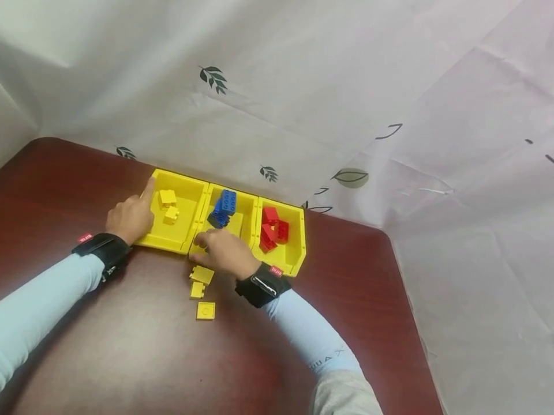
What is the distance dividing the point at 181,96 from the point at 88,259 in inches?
13.92

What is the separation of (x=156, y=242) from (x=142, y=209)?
76mm

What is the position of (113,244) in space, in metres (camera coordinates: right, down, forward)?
(-0.252, 0.063, 0.398)

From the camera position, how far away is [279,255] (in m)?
0.653

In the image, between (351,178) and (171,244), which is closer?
(171,244)

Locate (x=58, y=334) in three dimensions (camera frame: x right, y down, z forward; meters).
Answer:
(-0.328, 0.212, 0.384)

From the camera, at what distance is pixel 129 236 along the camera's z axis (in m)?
0.433

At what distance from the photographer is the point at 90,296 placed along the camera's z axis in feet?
1.409

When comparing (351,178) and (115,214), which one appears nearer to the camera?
(115,214)

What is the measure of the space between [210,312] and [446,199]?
0.624 m

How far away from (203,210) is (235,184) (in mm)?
181

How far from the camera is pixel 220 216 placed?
59.4 cm

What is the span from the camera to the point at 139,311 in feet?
1.476

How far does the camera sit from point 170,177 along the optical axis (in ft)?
1.898

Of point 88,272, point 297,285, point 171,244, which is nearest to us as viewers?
point 88,272

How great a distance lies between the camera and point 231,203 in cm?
57.9

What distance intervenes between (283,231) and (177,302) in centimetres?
30.4

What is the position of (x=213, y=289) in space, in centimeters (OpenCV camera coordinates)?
(-12.7, 18.2, 52.6)

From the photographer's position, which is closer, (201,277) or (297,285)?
(201,277)

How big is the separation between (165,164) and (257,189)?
246mm

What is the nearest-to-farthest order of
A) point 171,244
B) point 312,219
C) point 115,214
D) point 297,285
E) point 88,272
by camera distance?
point 88,272 → point 115,214 → point 171,244 → point 297,285 → point 312,219

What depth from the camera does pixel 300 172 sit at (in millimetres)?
674

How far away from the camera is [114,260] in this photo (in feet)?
1.305
